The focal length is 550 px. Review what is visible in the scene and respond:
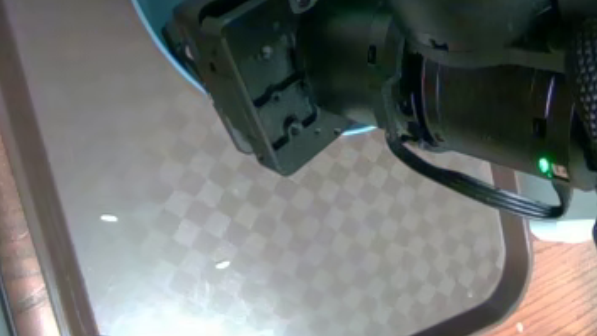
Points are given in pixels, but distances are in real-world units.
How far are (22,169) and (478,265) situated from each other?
28.9 cm

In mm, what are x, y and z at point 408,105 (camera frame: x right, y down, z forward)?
(34, -19, 167)

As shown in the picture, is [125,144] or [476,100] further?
[125,144]

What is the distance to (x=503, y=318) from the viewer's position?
0.386m

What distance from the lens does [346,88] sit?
182mm

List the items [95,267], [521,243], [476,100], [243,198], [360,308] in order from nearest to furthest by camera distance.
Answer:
[476,100] < [95,267] < [243,198] < [360,308] < [521,243]

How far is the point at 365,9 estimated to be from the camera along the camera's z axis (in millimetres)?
175

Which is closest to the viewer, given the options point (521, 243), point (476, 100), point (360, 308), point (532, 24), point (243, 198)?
point (532, 24)

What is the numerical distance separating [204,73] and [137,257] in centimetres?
14.4

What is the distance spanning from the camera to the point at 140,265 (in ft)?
1.016

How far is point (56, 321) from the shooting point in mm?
298

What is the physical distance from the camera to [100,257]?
0.303 m

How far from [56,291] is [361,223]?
175 millimetres

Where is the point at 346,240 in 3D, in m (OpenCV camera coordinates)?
(0.031, 0.046, 0.350)

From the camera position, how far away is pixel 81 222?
0.300 meters

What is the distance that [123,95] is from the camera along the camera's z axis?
0.306 meters

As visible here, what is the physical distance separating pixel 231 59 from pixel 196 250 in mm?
162

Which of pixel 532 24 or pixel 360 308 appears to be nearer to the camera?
pixel 532 24

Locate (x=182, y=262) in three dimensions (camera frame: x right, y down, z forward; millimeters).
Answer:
(-63, 53, 317)

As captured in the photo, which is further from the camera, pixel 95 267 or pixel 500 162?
pixel 95 267

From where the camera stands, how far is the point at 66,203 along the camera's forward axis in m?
0.298

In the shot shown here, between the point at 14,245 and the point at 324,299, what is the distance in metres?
0.171

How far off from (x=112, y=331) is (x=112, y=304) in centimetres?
1.4
